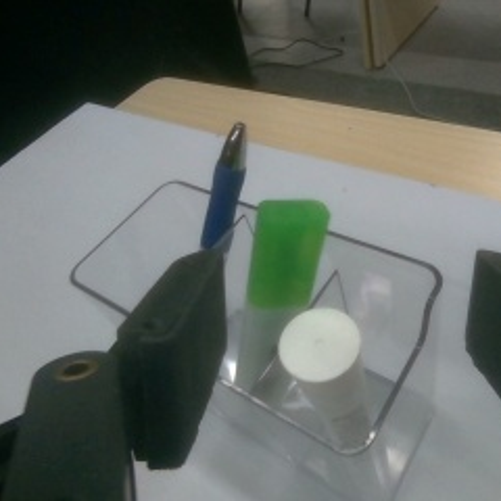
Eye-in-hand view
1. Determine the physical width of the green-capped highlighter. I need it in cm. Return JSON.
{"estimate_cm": 2.3}
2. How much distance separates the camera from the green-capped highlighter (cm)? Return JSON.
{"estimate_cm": 14.7}
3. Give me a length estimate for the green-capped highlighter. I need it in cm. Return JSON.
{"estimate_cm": 5.5}
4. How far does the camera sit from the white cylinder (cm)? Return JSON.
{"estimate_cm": 14.7}
